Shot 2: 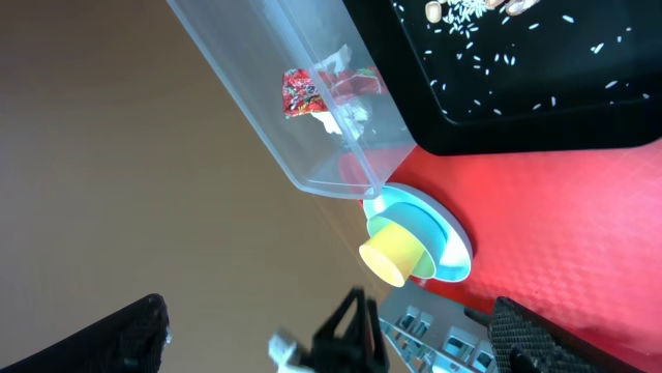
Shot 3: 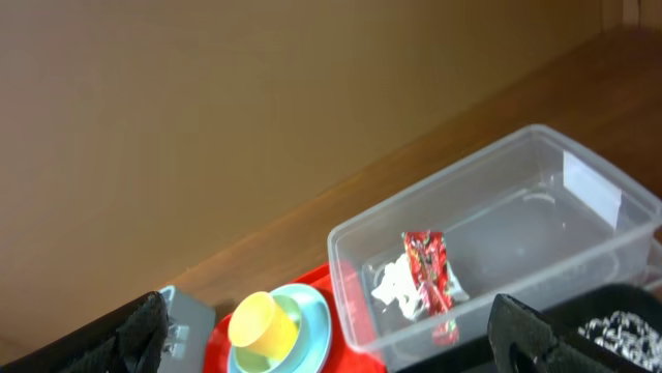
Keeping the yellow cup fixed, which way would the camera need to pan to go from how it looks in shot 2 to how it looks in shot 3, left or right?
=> right
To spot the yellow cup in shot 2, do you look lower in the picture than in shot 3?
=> no
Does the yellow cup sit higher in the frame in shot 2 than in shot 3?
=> yes
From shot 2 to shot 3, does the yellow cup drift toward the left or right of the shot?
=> left
